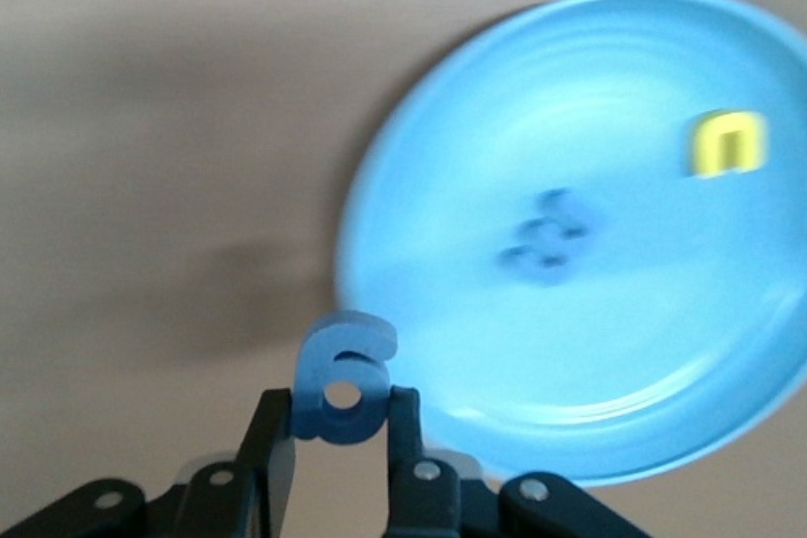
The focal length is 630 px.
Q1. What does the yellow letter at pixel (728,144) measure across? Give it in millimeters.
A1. 28 mm

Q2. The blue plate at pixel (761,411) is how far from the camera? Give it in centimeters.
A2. 25 cm

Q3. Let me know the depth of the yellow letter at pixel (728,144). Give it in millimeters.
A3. 233 mm

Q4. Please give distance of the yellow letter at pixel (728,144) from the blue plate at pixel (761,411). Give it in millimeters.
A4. 110 mm

